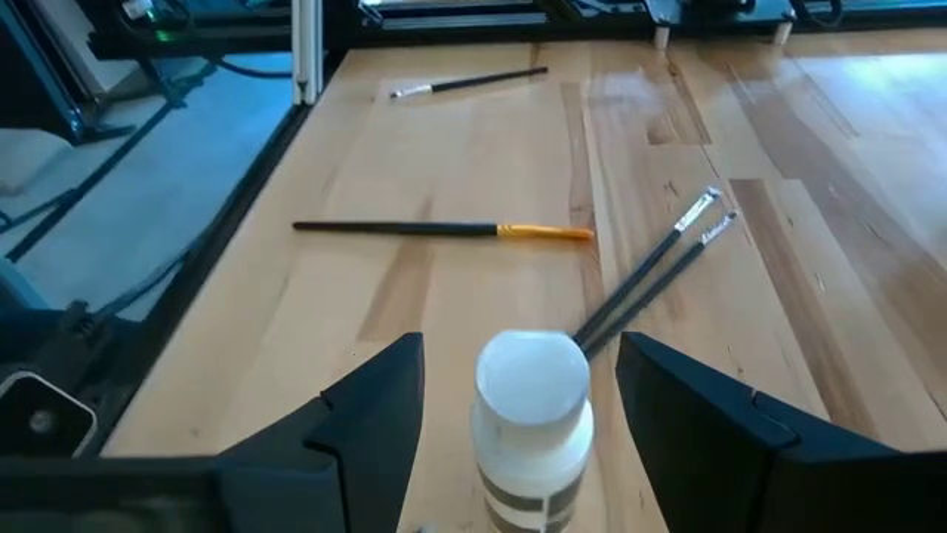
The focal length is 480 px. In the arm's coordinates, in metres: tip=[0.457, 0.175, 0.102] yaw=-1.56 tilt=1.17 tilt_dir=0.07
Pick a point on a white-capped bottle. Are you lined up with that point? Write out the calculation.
White-capped bottle: at (530, 415)
Going straight down, the gripper lands at: (530, 362)
Gap right in the picture ≈ -0.001 m
Gap up in the picture ≈ -0.013 m
Picture right, in the arm's axes = (cos(yaw), sin(yaw)) = (cos(-1.56), sin(-1.56)) = (0.011, -1.000)
Picture up, in the arm's axes = (-sin(yaw), cos(yaw)) = (1.000, 0.011)
Move = gap right × picture right + gap up × picture up = -0.001 × (0.011, -1.000) + (-0.013) × (1.000, 0.011) = (-0.013, 0.001) m
Target = tip + move = (0.457, 0.175) + (-0.013, 0.001) = (0.444, 0.176) m
Length of the move = √((-0.013)² + 0.001²) = 0.013 m
Lined up (within 0.02 m)? 0.013 < 0.02, so yes
